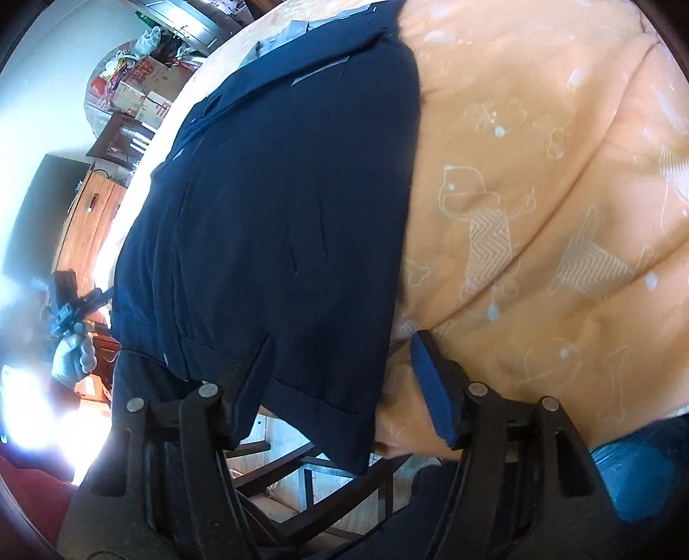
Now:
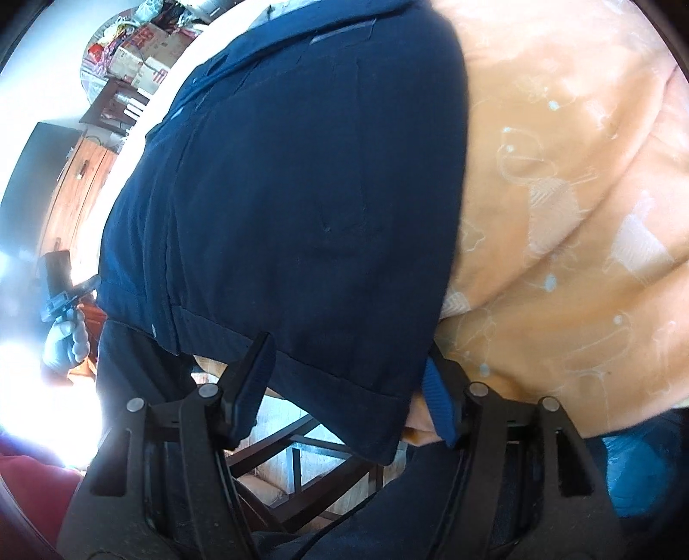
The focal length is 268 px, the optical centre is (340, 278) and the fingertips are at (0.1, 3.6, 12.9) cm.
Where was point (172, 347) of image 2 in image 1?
[183, 374]
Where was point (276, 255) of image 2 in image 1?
[258, 295]
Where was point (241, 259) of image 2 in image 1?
[232, 298]
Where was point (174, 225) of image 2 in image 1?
[178, 266]
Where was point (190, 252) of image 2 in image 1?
[193, 291]
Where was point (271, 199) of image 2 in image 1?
[252, 248]
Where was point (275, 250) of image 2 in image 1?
[257, 290]
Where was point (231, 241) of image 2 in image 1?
[223, 282]
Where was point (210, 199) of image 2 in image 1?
[206, 246]
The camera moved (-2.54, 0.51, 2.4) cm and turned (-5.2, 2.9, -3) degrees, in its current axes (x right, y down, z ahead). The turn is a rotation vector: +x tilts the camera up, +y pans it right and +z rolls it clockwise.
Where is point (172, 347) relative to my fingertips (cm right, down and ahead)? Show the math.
Same point in image 1: (183, 374)
Lens distortion: too large to triangulate
Depth by eye ≈ 18.8 cm
Right of the camera ≈ -14.2 cm
Down from the camera ≈ 5.9 cm
From the fingertips = (right, down, depth) − fingertips = (-14.2, 5.9, 18.8) − (0.1, 3.6, 12.9) = (-14.3, 2.3, 5.9) cm
Would the fingertips close on that exact spot? no
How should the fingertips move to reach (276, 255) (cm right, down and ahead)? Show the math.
Same point in image 1: (258, 295)
Lens distortion: small
With the camera's turn undone = (258, 295) rotated by (5.2, -2.9, 3) degrees = (243, 266)
Parallax in x = 243 − 276 = -33 px
Pixels from centre = 243 − 340 = -97 px
Depth = (focal length × move right − pixels from centre × move ahead) ÷ parallax = (268 × (-2.54) − (-97) × 2.4) ÷ (-33) = (-680.72 − (-232.8)) ÷ (-33) = -447.92 ÷ (-33) = 13.6 cm
Right of the camera ≈ -3.4 cm
Down from the camera ≈ -1.2 cm
From the fingertips = (right, down, depth) − fingertips = (-3.4, -1.2, 13.6) − (0.1, 3.6, 12.9) = (-3.5, -4.8, 0.7) cm
Would the fingertips close on that exact spot? no
